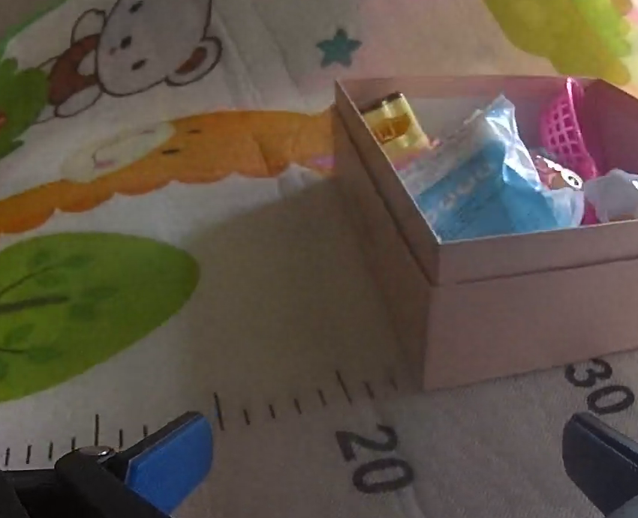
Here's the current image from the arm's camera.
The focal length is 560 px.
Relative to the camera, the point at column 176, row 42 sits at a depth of sixty centimetres.
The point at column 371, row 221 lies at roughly twenty-six centimetres from the camera.
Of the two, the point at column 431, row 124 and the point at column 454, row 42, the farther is the point at column 454, row 42.
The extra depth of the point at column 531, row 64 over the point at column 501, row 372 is twenty-seven centimetres.
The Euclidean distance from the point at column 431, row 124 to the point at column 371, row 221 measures twelve centimetres.
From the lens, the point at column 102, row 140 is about forty-nine centimetres away.
